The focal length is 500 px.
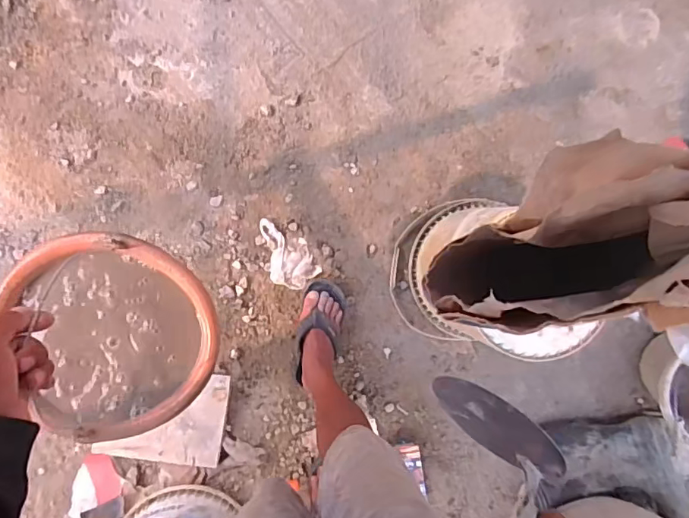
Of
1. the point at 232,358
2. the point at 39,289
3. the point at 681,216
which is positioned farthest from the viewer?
the point at 232,358

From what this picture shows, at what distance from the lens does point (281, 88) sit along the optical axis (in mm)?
1206

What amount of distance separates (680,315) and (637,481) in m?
0.99

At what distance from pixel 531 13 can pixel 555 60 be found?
13.5 centimetres

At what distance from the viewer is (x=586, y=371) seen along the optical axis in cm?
125.3

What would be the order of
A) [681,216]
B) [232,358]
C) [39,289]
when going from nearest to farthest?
[681,216]
[39,289]
[232,358]

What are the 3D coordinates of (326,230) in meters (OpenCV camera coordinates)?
(-0.041, -0.068, 1.177)

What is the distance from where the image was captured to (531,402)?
1.19m

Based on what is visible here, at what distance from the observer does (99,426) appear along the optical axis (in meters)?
0.60

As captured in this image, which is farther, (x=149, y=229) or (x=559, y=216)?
(x=149, y=229)

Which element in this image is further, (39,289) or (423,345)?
(423,345)

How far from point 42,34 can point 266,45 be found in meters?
0.54

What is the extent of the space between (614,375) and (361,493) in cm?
89.3

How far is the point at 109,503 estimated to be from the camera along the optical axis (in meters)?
1.09

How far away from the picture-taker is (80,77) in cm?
119.9

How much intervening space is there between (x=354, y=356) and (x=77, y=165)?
2.569 feet

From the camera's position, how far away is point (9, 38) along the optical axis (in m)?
1.21

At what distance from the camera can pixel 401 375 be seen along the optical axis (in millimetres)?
1183

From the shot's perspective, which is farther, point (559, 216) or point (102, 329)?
point (102, 329)

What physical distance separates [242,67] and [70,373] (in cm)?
84.2

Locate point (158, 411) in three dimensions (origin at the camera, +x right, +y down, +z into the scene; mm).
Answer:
(-224, 184, 616)

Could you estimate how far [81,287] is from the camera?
619mm

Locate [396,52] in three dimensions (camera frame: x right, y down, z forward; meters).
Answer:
(0.128, -0.507, 1.223)
